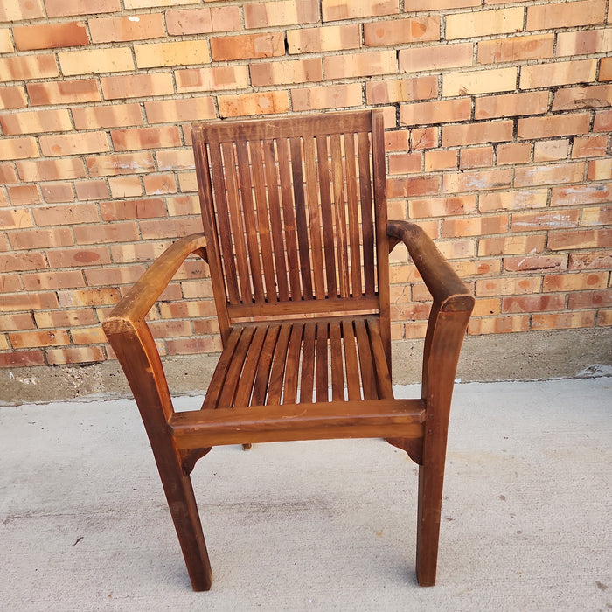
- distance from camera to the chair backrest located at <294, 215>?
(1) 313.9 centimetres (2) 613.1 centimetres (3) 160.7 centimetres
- 3
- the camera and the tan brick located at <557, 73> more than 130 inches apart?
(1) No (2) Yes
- 1
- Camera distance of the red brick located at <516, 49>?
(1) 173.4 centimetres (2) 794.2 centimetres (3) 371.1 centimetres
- 1
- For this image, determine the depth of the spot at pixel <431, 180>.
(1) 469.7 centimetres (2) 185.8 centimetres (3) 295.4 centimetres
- 2
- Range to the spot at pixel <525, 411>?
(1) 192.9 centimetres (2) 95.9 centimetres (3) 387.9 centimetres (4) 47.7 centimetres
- 1
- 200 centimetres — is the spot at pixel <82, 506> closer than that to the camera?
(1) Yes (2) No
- 1
